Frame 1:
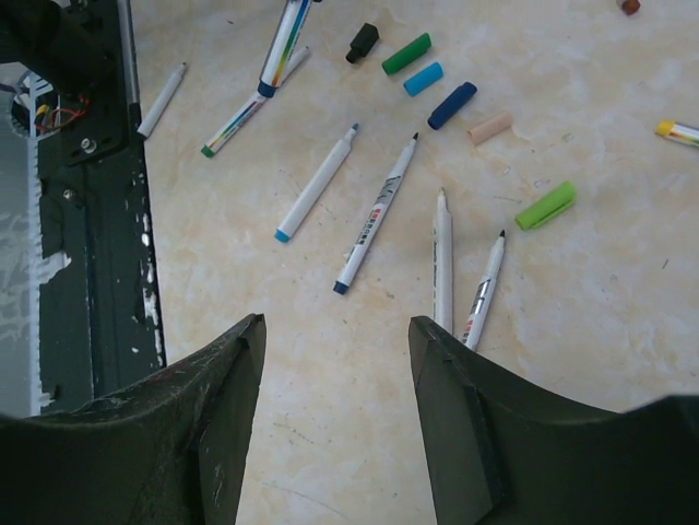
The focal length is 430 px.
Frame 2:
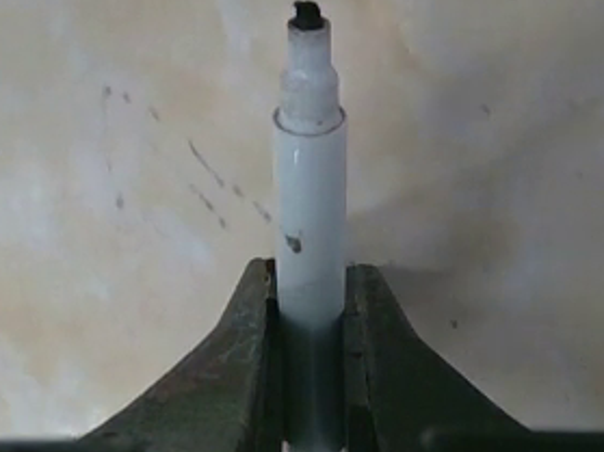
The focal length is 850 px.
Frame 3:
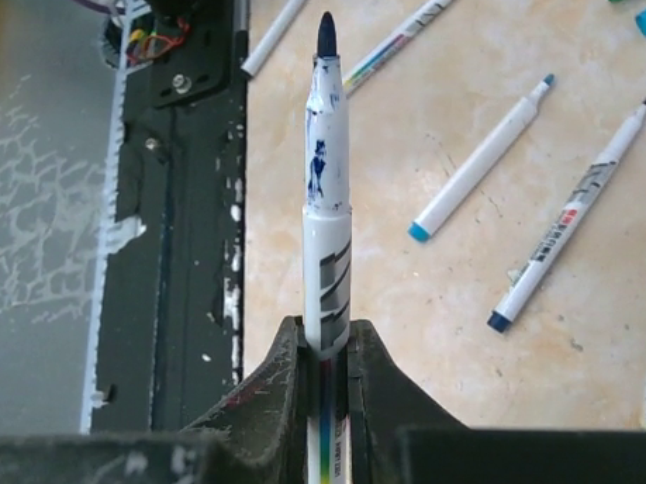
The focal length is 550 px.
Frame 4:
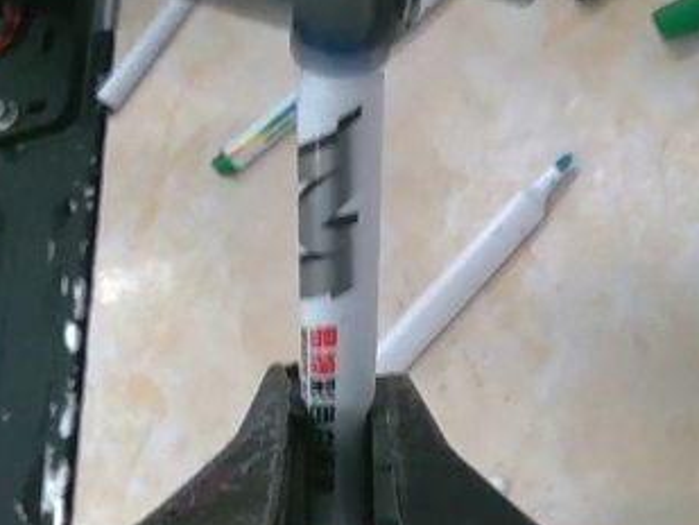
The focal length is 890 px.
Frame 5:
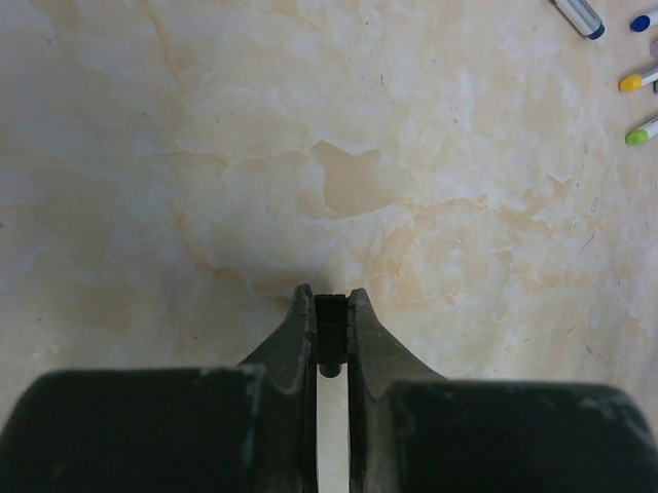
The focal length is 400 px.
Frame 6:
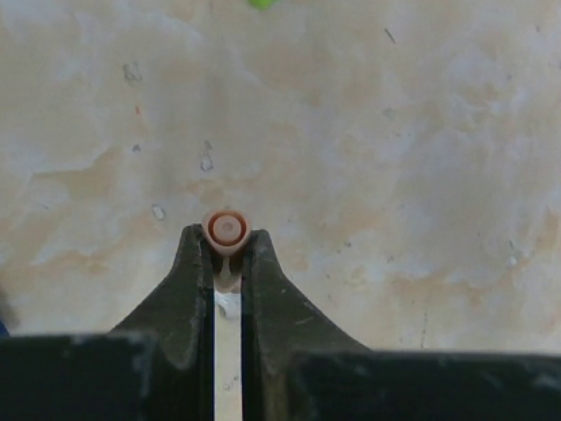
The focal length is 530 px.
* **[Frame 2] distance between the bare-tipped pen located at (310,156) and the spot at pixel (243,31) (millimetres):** 49
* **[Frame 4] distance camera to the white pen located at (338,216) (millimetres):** 108
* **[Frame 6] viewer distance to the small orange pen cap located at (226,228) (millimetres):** 128
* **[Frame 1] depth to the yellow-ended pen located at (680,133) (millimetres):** 273
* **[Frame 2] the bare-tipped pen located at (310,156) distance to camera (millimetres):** 105
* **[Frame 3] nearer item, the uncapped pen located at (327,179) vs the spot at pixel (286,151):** uncapped pen located at (327,179)
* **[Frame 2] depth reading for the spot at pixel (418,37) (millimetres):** 136
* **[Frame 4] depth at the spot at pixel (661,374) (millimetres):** 257
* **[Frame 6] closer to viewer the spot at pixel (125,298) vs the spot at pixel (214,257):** spot at pixel (214,257)
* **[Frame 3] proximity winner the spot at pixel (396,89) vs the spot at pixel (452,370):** spot at pixel (452,370)
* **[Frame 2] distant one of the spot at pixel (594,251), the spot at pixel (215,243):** spot at pixel (215,243)
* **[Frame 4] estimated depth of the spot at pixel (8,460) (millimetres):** 355
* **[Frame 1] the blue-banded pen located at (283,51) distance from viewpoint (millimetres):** 196
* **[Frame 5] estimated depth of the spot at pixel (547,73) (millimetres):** 223
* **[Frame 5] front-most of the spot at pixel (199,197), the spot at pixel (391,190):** spot at pixel (199,197)
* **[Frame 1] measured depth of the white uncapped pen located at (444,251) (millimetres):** 294
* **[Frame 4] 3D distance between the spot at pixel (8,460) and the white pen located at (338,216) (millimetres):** 293
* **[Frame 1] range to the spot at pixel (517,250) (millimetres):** 291
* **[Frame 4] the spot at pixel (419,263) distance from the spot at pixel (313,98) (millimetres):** 203
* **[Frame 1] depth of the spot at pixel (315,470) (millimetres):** 291
